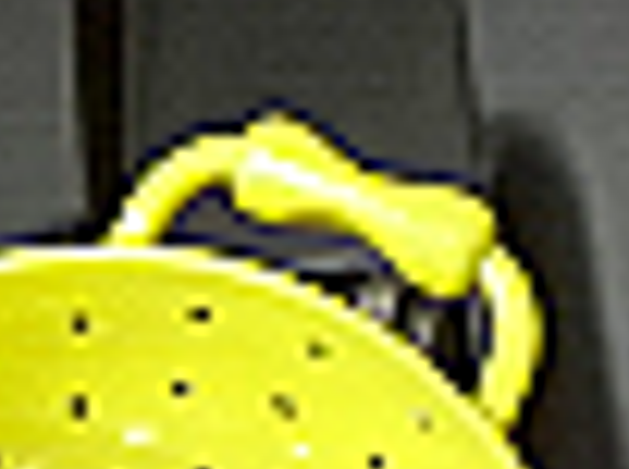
(1) How far back from the lens is the surface at <92, 30>?
Solution: About 0.550 m
(2) How far back from the lens is the surface at <573, 339>?
Solution: About 0.390 m
(3) Which is the more faraway one, the surface at <622, 67> or the surface at <6, 240>?
Solution: The surface at <6, 240>
(4) Tell me the distance from the camera to the surface at <622, 117>.
Solution: About 0.400 m
(5) Hey, which is nearer the camera, the surface at <610, 290> or the surface at <277, 67>?
Solution: The surface at <610, 290>
